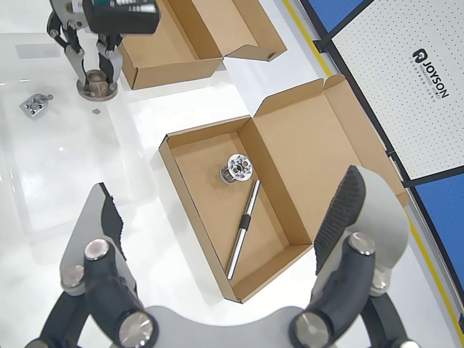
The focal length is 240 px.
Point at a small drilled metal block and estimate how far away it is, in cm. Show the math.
Pixel: (34, 104)
Edges: (24, 113), (47, 94)
Size in the image = sqrt((47 - 24)^2 + (113 - 94)^2) = 30 px
Real size ≈ 4.6 cm
Distance from the camera = focal length * real size / size in the image = 240 * 4.6 / 30 = 36.8 cm
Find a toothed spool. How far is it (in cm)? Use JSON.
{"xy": [236, 168], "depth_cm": 47.0}
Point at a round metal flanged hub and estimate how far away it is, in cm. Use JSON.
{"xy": [96, 88], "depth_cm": 34.9}
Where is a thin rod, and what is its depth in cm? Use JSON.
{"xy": [244, 224], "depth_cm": 47.6}
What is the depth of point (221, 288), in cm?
42.3
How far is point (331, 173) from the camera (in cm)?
52.3
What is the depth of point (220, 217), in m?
0.473
